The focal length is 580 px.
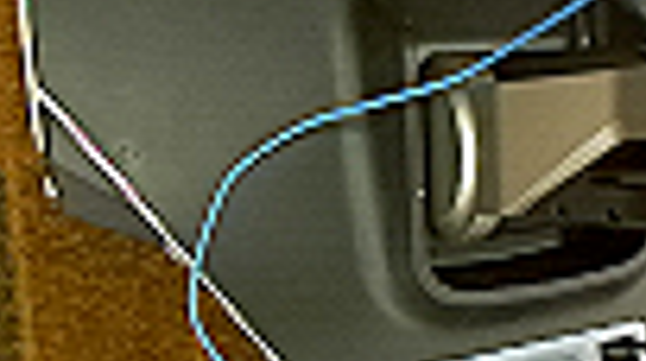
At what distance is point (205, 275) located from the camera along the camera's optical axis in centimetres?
37.2

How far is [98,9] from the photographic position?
1.248 feet

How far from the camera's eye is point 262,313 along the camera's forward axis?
378mm

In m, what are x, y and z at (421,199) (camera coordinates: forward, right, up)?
(0.370, 0.064, -0.012)

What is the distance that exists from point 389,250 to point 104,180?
0.189 meters

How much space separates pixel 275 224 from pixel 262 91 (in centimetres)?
8.7

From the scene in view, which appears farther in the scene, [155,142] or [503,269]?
[503,269]

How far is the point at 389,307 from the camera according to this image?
1.285 feet

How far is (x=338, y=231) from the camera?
0.384 metres

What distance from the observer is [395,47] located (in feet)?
1.228

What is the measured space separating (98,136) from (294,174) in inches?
4.72

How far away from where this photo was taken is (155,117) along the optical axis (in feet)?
1.240

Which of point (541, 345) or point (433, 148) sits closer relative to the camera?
point (433, 148)

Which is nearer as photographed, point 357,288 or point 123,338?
point 357,288

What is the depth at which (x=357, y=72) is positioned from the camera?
39.1 centimetres

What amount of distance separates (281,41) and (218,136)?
7.6cm

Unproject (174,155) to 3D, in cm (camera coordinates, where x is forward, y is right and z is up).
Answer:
(37.7, -9.2, 1.5)

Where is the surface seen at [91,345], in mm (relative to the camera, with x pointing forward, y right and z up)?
(676, -260, -188)

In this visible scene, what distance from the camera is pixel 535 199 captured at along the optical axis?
29.5 cm

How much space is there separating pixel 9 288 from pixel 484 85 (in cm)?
56.9

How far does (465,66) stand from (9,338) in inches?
22.92

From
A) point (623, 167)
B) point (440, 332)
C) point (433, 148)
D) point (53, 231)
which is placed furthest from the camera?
point (53, 231)

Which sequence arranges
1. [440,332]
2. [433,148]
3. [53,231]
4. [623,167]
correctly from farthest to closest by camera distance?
[53,231] > [440,332] > [433,148] > [623,167]
